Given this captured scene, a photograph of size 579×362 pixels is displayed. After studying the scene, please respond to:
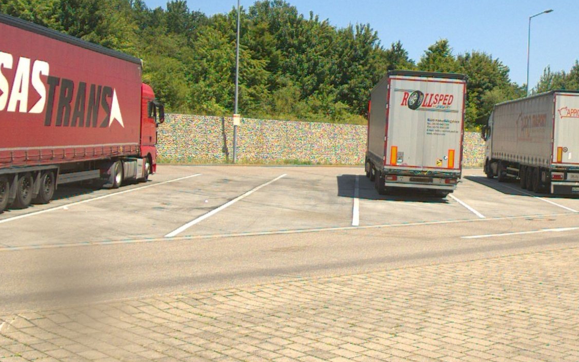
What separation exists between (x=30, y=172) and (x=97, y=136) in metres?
4.71

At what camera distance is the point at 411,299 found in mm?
8152

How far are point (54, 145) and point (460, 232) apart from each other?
10.2m

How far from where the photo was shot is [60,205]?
20.9 metres

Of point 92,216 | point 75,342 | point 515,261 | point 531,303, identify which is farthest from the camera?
point 92,216

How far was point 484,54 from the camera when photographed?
73.6 m

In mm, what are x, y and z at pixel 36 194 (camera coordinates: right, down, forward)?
(-5930, 281, 20211)

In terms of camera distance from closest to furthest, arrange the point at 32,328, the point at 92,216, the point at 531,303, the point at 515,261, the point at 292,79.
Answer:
1. the point at 32,328
2. the point at 531,303
3. the point at 515,261
4. the point at 92,216
5. the point at 292,79

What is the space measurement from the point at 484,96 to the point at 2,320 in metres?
64.5

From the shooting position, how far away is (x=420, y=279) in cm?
943

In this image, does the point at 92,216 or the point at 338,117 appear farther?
the point at 338,117

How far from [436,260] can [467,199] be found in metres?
17.0

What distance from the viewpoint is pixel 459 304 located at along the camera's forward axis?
789 centimetres

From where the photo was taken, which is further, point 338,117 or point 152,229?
point 338,117

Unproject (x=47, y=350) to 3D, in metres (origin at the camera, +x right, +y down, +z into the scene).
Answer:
(-1.68, 1.13, 6.01)

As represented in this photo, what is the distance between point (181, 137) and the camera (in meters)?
46.9

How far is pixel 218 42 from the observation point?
5280 centimetres

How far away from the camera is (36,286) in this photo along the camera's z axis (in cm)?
943

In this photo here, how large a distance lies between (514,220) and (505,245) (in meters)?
7.07

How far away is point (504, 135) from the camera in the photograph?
41.2 m

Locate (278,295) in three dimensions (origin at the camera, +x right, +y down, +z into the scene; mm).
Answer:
(-107, 1073, 8276)

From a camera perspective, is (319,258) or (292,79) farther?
(292,79)

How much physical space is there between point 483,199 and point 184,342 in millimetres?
23423
